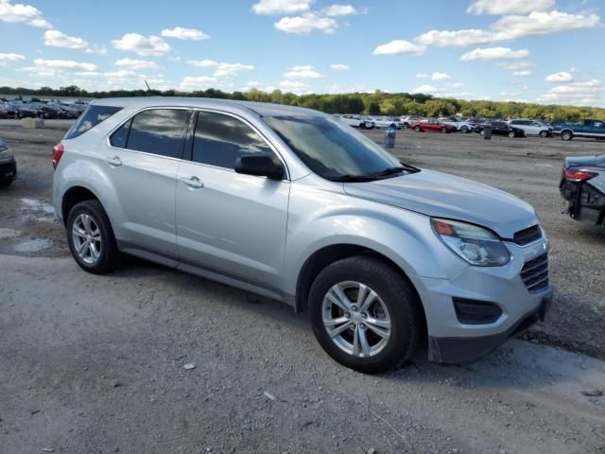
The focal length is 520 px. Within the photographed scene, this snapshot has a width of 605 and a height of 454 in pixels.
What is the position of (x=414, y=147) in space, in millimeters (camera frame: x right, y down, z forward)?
(6032, -4301, 27875)

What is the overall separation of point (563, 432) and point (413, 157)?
18.6m

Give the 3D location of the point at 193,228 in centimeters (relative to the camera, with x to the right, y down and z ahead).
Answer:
(-90, 1, 427)

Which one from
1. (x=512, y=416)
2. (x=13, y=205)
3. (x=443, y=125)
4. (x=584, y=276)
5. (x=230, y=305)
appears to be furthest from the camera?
(x=443, y=125)

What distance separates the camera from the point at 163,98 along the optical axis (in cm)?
493

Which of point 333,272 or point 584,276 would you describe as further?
point 584,276

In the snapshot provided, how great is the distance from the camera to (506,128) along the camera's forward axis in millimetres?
45312

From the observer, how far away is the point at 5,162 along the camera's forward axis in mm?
9586

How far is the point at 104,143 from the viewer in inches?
198

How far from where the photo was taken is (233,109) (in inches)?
168

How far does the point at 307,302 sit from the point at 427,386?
3.31 ft

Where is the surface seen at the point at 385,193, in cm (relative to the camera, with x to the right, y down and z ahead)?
(57, -23, 354)

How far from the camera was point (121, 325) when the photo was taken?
4.14m

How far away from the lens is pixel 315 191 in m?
3.64

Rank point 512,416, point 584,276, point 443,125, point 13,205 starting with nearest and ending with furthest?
point 512,416 → point 584,276 → point 13,205 → point 443,125

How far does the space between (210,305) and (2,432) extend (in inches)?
80.6

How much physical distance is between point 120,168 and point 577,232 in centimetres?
657

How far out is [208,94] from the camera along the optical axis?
9438 millimetres

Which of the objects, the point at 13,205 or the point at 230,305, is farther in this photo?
the point at 13,205

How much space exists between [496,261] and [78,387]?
271 centimetres

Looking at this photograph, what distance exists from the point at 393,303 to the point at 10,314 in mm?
3167

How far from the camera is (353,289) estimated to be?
351 cm

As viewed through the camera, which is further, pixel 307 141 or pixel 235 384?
pixel 307 141
